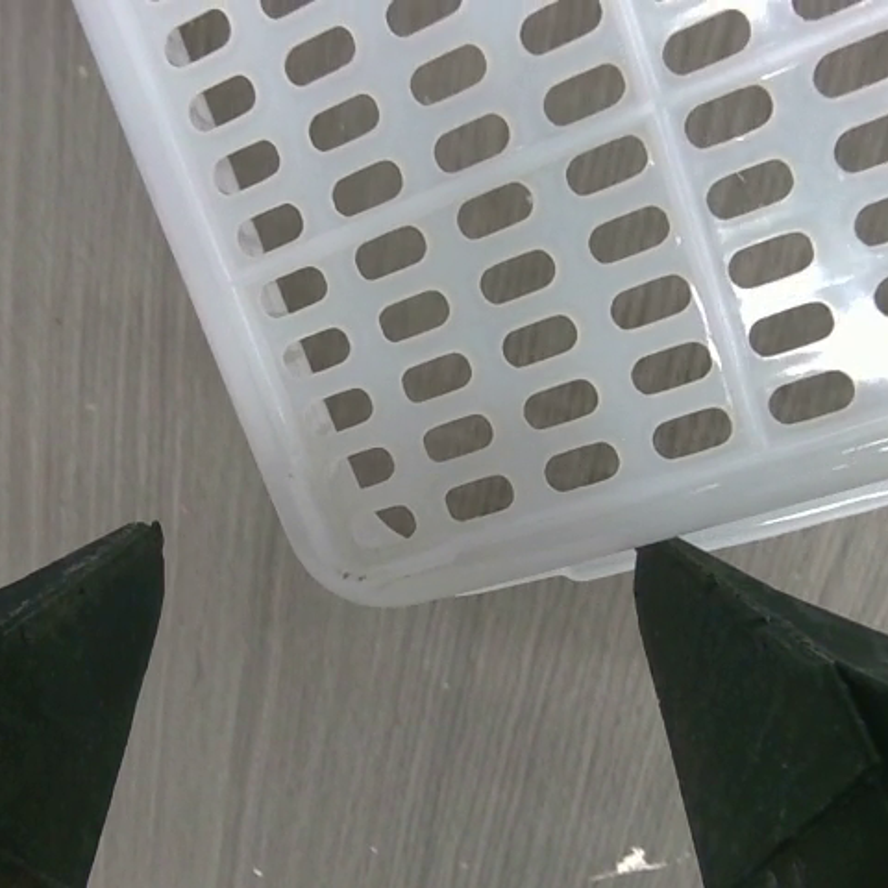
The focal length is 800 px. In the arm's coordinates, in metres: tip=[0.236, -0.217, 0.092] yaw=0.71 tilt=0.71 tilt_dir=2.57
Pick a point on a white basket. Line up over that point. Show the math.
White basket: pixel (533, 402)
Spot straight below the gripper: (466, 462)
Gap right in the image: about 0.018 m
Gap up in the image: about 0.018 m
Image right, in the arm's axes = (cos(yaw), sin(yaw)) = (cos(0.71), sin(0.71)) = (0.758, 0.652)
Image up, in the arm's axes = (-sin(yaw), cos(yaw)) = (-0.652, 0.758)
Move = gap right * image right + gap up * image up = 0.018 * (0.758, 0.652) + 0.018 * (-0.652, 0.758) = (0.002, 0.025) m
Target = tip + move = (0.236, -0.217) + (0.002, 0.025) = (0.238, -0.192) m
Length of the move = sqrt(0.002^2 + 0.025^2) = 0.025 m
Lined up before moving (within 0.02 m)? 0.025 >= 0.02, so no
